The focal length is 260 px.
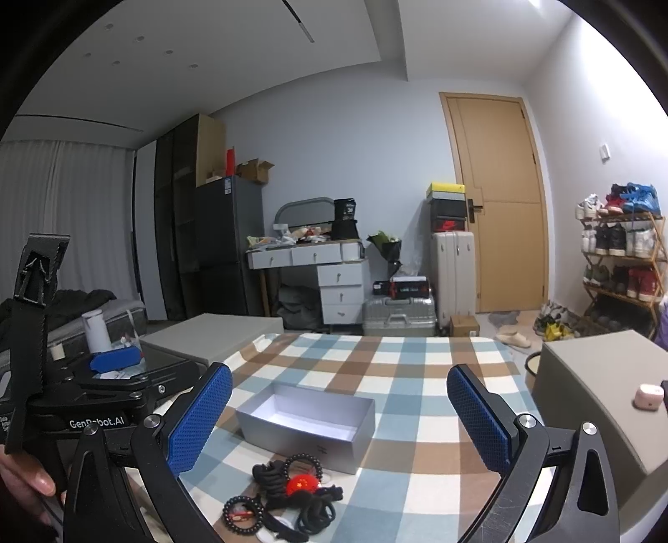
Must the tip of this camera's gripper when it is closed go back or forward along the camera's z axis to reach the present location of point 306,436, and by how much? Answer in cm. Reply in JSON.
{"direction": "forward", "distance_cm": 14.7}

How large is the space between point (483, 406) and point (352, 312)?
6.098 feet

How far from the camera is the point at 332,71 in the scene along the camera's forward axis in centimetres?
194.2

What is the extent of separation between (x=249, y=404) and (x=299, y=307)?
1856 mm

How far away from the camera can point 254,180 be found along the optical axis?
2228 mm

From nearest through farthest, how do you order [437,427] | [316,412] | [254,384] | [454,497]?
[454,497] < [437,427] < [316,412] < [254,384]

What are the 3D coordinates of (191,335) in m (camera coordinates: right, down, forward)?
(-0.478, 0.144, 0.716)

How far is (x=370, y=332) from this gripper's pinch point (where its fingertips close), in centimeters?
155.6

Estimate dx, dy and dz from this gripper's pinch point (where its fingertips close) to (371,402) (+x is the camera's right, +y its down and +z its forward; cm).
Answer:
(4.1, 12.3, 21.0)

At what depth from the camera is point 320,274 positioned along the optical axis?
192.3 cm

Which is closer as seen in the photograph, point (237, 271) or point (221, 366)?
point (221, 366)

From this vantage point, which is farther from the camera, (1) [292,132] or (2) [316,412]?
(1) [292,132]

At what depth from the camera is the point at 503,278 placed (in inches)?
79.01

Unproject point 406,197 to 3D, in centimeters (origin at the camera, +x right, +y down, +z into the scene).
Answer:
(56.7, -80.3, 208.4)

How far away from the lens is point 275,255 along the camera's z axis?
1981 mm

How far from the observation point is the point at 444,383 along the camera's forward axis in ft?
1.486

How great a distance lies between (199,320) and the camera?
0.885 m

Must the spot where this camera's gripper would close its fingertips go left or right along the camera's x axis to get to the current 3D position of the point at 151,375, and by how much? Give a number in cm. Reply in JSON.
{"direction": "left", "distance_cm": 11.1}

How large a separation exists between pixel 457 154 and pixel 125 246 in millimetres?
3898

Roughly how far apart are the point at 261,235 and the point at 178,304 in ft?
4.043

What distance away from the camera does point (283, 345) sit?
2.396 ft

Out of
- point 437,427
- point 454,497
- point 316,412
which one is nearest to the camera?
point 454,497

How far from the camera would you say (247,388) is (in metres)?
0.495

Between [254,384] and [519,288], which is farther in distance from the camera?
[519,288]

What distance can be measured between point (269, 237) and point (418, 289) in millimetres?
1586

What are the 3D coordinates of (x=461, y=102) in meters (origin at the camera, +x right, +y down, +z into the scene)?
(1.125, -1.758, 1.751)

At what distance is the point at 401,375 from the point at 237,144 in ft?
9.421
